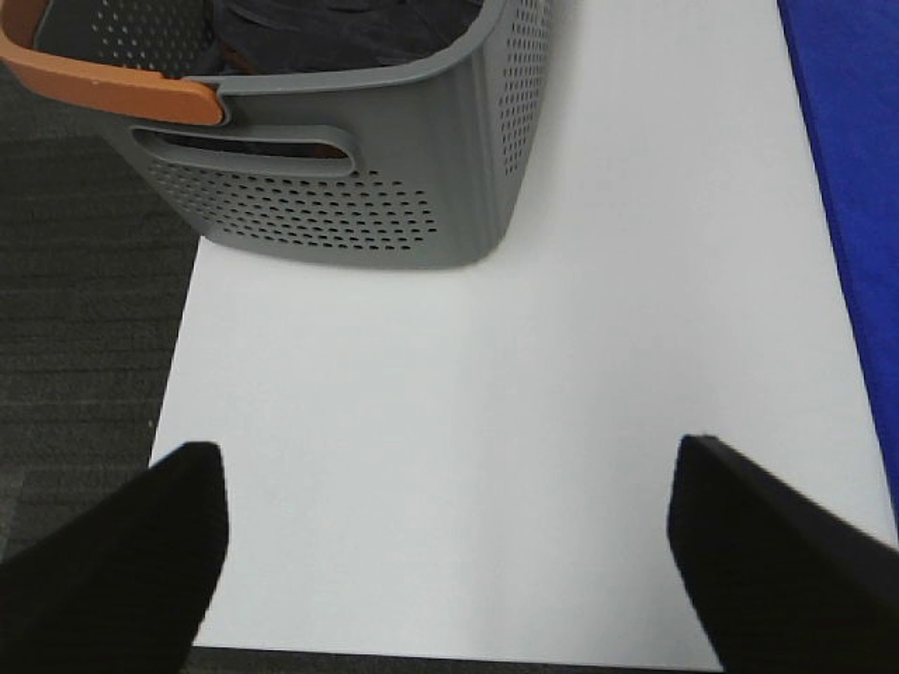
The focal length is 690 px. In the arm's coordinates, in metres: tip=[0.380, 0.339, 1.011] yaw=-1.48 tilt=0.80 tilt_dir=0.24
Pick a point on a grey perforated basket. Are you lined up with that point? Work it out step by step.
Grey perforated basket: at (431, 134)
Going straight down, the gripper lands at: (515, 581)
Offset right in the image ~ -0.027 m
Offset up in the image ~ 0.191 m
Image right, in the arm's axes = (cos(yaw), sin(yaw)) = (cos(-1.48), sin(-1.48)) = (0.091, -0.996)
Image up, in the arm's axes = (-sin(yaw), cos(yaw)) = (0.996, 0.091)
Move = offset right * image right + offset up * image up = -0.027 * (0.091, -0.996) + 0.191 * (0.996, 0.091) = (0.188, 0.044) m
Target = tip + move = (0.380, 0.339) + (0.188, 0.044) = (0.568, 0.383) m
Length of the move = sqrt(0.188**2 + 0.044**2) = 0.193 m
Lined up (within 0.02 m)? 0.193 >= 0.02, so no
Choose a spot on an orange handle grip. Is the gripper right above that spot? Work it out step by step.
Orange handle grip: at (117, 90)
Going straight down, the gripper lands at: (515, 581)
Offset right in the image ~ -0.163 m
Offset up in the image ~ 0.197 m
Image right, in the arm's axes = (cos(yaw), sin(yaw)) = (cos(-1.48), sin(-1.48)) = (0.091, -0.996)
Image up, in the arm's axes = (-sin(yaw), cos(yaw)) = (0.996, 0.091)
Move = offset right * image right + offset up * image up = -0.163 * (0.091, -0.996) + 0.197 * (0.996, 0.091) = (0.181, 0.180) m
Target = tip + move = (0.380, 0.339) + (0.181, 0.180) = (0.561, 0.519) m
Length of the move = sqrt(0.181**2 + 0.180**2) = 0.255 m
Lined up (within 0.02 m)? 0.255 >= 0.02, so no
